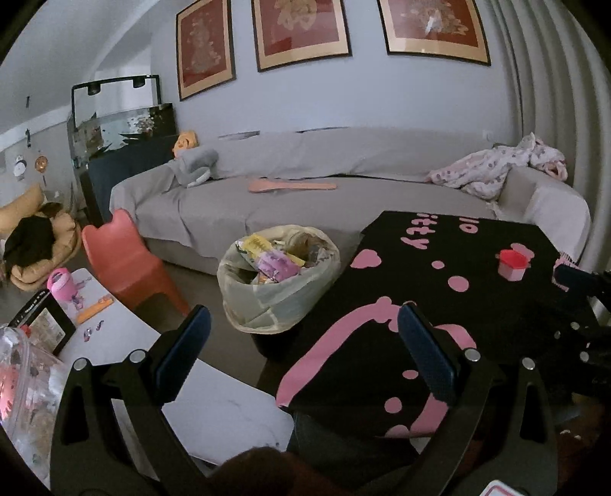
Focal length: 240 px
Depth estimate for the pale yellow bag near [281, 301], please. 39.5 centimetres
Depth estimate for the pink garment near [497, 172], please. 71.5 centimetres
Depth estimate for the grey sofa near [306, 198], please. 99.0 centimetres
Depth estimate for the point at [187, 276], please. 132.1 centimetres
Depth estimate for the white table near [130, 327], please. 43.4 centimetres
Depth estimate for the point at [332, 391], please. 22.4 centimetres
